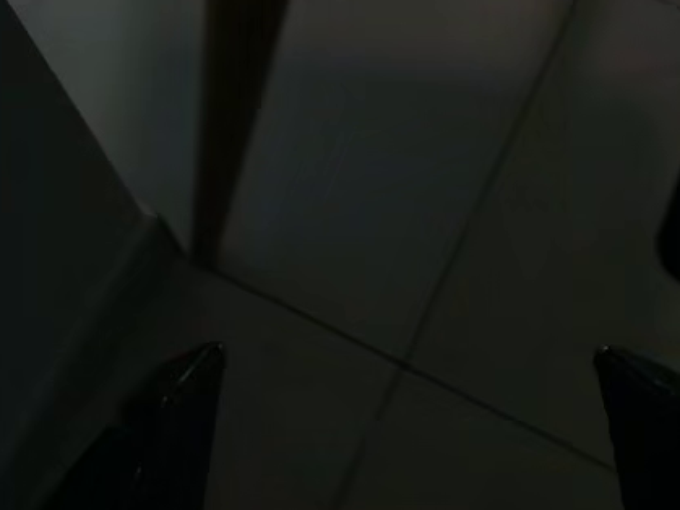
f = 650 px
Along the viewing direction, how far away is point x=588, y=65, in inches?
31.8 inches
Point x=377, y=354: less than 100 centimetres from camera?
yes
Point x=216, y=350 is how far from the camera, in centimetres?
11.4 centimetres
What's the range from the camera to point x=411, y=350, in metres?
0.684 metres
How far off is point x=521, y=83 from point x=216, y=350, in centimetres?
75.9 centimetres
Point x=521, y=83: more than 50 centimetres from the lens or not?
yes
